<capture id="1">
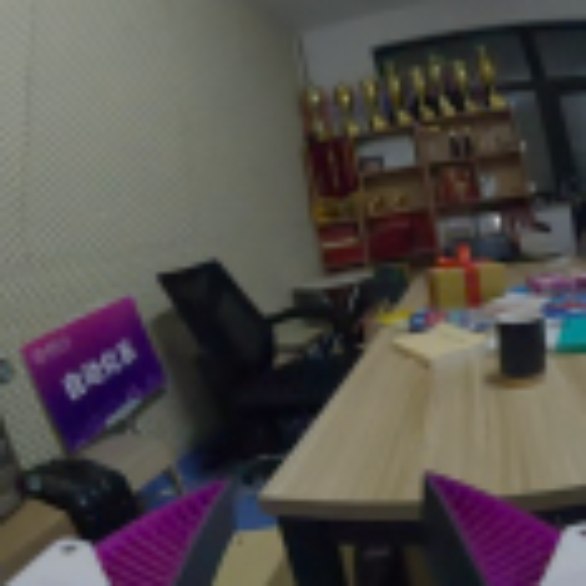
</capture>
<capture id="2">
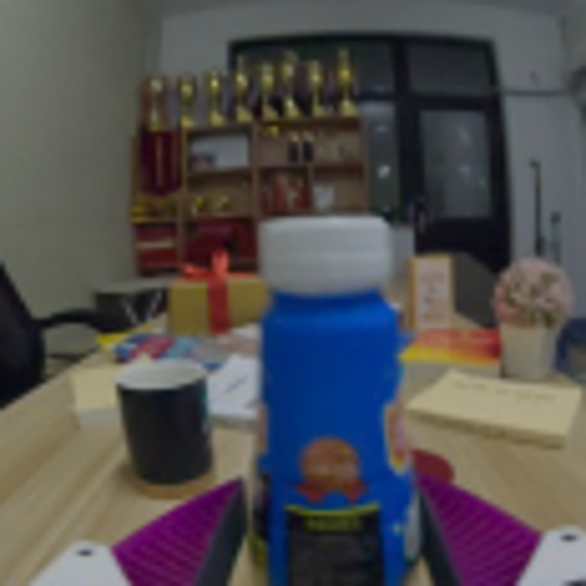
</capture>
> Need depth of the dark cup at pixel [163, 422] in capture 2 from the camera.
Roughly 33 cm.
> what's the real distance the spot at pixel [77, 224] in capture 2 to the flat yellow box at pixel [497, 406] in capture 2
Roughly 265 cm.
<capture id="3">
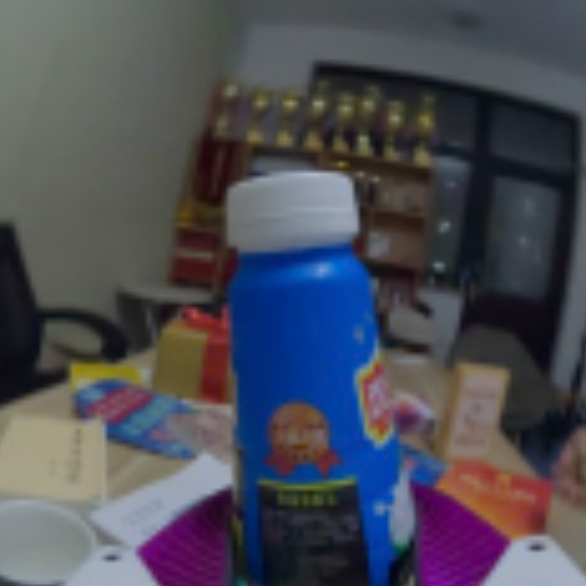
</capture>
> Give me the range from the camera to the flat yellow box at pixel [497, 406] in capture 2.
Roughly 45 cm.
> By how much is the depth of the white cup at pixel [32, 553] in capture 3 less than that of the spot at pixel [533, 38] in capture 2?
295 cm.
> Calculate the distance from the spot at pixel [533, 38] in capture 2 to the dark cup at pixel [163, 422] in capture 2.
Roughly 442 cm.
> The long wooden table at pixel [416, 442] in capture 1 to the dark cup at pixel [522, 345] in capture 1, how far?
Roughly 24 cm.
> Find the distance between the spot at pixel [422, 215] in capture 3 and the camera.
Roughly 320 cm.
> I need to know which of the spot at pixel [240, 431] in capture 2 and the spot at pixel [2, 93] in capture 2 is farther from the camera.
The spot at pixel [2, 93] in capture 2.
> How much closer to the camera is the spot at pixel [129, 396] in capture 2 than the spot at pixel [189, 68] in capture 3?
249 cm.
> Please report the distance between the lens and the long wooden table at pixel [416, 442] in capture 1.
Roughly 50 cm.
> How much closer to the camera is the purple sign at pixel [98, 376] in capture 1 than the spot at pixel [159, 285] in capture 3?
167 cm.
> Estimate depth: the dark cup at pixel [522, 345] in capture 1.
Roughly 59 cm.
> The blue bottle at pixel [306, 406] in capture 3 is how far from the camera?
Roughly 9 cm.
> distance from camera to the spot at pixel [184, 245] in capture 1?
Roughly 216 cm.
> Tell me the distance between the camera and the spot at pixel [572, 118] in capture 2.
Roughly 320 cm.
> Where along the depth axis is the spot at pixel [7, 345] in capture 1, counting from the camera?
Roughly 121 cm.
